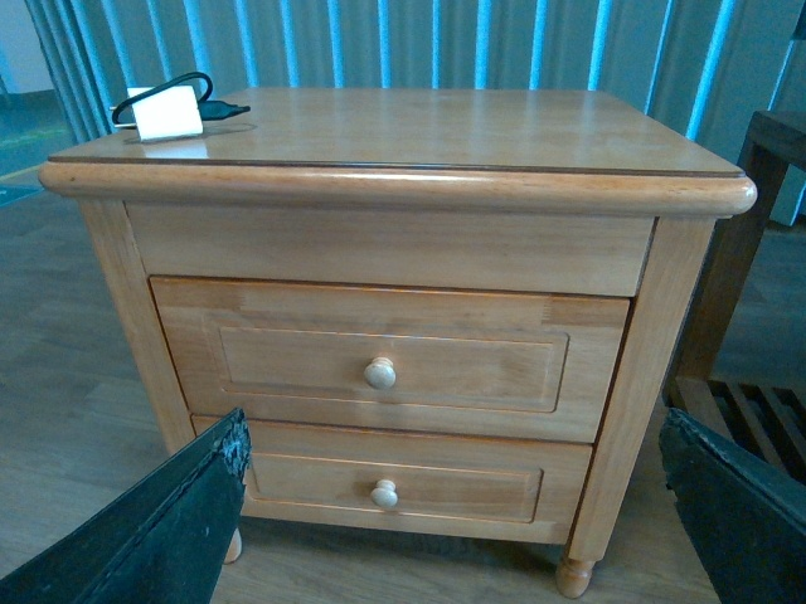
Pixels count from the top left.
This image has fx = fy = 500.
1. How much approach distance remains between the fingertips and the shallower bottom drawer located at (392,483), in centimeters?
Estimated 26.3 centimeters.
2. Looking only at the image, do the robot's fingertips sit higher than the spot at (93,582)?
Yes.
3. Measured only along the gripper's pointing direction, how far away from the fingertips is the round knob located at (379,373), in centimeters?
Something like 24.2 centimeters.
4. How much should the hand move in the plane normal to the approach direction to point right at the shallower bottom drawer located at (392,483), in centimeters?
Move 2.0 centimeters left and 32.6 centimeters down.
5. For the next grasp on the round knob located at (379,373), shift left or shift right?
From what I can see, left.
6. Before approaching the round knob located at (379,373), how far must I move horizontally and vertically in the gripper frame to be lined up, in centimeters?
Go 2.8 centimeters left and 17.3 centimeters down.
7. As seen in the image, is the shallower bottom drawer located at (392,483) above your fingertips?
No.
